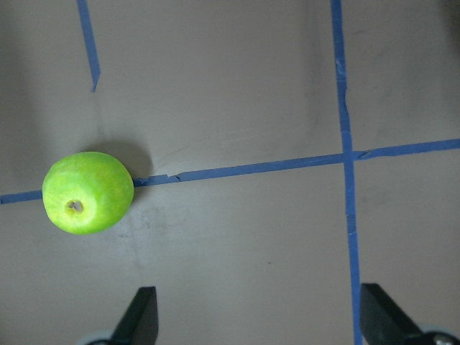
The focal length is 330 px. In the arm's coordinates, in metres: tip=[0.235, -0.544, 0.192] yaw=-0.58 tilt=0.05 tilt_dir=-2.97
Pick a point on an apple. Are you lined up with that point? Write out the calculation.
Apple: at (88, 187)
Going straight down, the gripper lands at: (251, 201)
Gap right in the image ≈ -0.143 m
Gap up in the image ≈ 0.029 m
Image right, in the arm's axes = (cos(yaw), sin(yaw)) = (cos(-0.58), sin(-0.58)) = (0.836, -0.548)
Image up, in the arm's axes = (-sin(yaw), cos(yaw)) = (0.548, 0.836)
Move = gap right * image right + gap up * image up = -0.143 * (0.836, -0.548) + 0.029 * (0.548, 0.836) = (-0.104, 0.103) m
Goal = tip + move = (0.235, -0.544) + (-0.104, 0.103) = (0.131, -0.441) m
Length of the move = sqrt((-0.104)^2 + 0.103^2) = 0.146 m
Lined up (within 0.02 m)? 0.146 >= 0.02, so no
